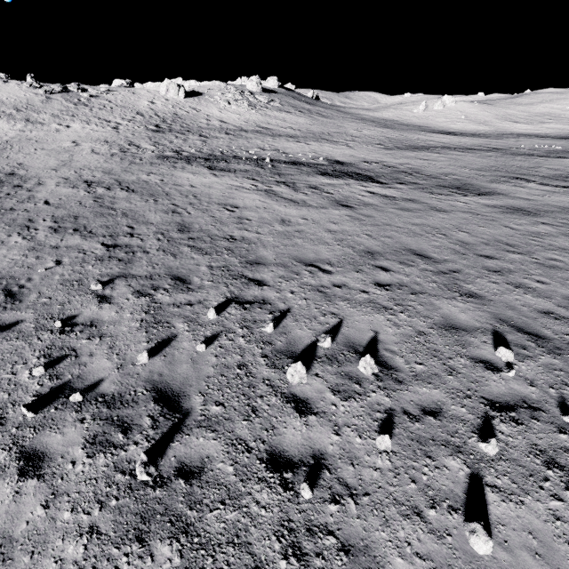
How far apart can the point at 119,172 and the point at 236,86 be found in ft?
177

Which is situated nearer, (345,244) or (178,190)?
(345,244)

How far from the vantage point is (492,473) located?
166 inches

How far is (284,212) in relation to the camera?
13.4m

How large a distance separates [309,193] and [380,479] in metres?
14.7

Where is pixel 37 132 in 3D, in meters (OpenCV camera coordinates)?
(-24.40, -15.08, 28.14)

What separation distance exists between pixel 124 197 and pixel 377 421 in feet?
49.5

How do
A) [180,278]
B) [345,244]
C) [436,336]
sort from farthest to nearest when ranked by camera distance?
[345,244] → [180,278] → [436,336]

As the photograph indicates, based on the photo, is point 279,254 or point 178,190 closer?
point 279,254

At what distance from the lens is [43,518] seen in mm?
3625

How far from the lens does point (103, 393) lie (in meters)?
5.15

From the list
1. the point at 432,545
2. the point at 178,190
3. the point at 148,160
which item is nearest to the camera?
the point at 432,545

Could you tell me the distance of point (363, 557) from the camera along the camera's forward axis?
3.40 meters

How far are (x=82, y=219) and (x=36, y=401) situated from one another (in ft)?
30.5

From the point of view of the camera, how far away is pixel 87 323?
670 cm

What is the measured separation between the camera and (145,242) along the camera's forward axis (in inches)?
406

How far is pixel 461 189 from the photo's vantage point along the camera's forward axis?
18.0 meters

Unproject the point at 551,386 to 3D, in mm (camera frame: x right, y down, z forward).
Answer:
(5242, 1997, 5582)

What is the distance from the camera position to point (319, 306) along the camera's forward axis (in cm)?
752

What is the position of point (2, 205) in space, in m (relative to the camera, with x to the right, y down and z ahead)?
(-12.63, -3.52, 12.73)

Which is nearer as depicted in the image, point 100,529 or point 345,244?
point 100,529

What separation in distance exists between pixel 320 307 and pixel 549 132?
77.6 meters

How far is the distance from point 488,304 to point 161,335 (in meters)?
8.52
